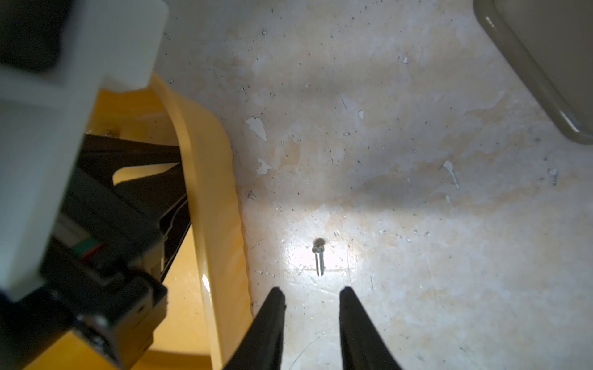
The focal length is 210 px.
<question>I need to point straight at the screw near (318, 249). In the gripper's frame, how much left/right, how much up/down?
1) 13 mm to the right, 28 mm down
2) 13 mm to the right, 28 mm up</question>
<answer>1</answer>
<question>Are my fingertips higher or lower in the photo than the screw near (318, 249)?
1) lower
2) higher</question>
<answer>1</answer>
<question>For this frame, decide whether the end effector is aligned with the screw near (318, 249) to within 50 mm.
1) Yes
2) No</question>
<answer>1</answer>
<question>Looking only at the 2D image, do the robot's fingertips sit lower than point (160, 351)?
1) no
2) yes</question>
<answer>1</answer>
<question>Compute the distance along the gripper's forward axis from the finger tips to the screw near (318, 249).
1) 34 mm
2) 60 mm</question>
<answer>2</answer>
